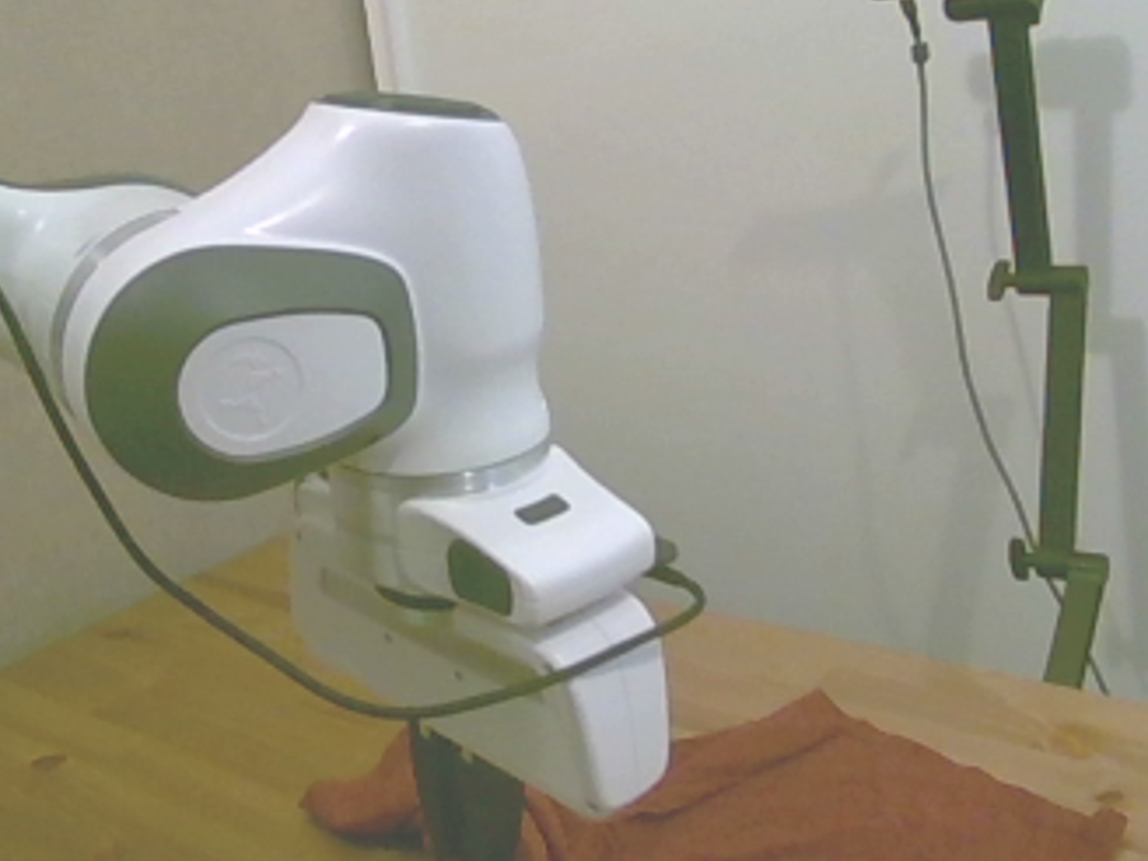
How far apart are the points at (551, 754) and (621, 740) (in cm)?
3.2
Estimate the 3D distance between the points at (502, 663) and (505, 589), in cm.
5.5
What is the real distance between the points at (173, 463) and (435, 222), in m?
0.120
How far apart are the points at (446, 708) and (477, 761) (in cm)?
2.7
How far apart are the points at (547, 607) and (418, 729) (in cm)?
14.5
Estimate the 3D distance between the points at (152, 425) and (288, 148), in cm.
10.8
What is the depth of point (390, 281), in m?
0.455
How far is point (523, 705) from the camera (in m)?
0.511
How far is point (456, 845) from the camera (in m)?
0.587
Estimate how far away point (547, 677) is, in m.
0.496
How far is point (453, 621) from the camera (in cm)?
53.6
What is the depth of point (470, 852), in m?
0.578
